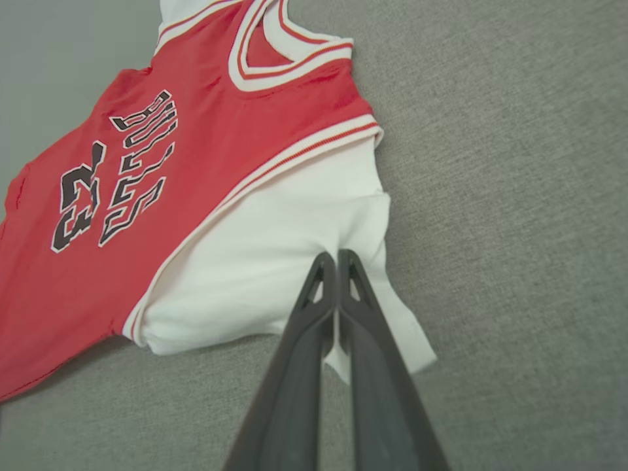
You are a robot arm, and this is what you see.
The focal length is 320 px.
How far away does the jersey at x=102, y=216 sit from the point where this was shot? about 9.7 inches
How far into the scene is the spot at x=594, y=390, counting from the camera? about 3.8 inches
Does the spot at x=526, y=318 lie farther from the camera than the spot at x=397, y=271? no
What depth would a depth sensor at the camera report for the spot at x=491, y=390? about 4.3 inches
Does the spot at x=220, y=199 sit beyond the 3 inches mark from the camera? yes
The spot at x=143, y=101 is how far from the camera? about 11.0 inches
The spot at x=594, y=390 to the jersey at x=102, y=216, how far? about 11.7 inches
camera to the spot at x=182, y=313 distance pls about 6.3 inches
